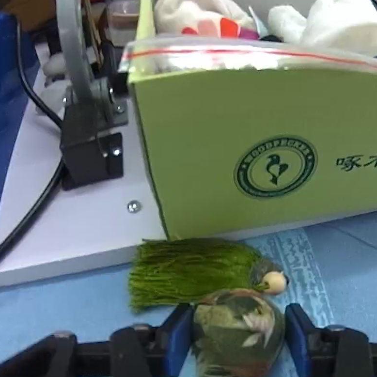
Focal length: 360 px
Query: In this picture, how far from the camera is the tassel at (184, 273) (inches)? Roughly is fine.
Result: It's 7 in away.
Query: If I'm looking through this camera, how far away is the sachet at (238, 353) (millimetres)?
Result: Approximately 115 mm.
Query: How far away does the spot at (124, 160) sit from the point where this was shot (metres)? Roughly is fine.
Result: 0.22 m.
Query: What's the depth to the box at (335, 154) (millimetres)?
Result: The camera is 146 mm from the box at (335, 154).
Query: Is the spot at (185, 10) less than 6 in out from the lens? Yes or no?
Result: no
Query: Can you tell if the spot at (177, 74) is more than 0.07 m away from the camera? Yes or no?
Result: yes
